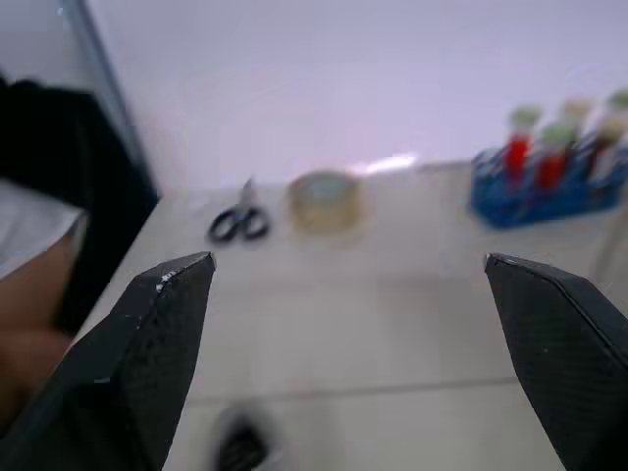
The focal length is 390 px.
Which one's further back, point (x=85, y=352) or point (x=134, y=154)? Tell me briefly.
Answer:
Point (x=134, y=154), I'd say.
Point (x=190, y=298) vs point (x=51, y=237): is the first one nearer the camera? (yes/no)
Answer:
Yes
What's the distance to point (x=569, y=300) from the camera position? In inches, please. Answer in a sentence.
Answer:
The camera is 2.7 in from point (x=569, y=300).
Point (x=563, y=287) is how far from the camera? In inches, please. Tell me briefly.
Answer:
Maybe 2.8 in.
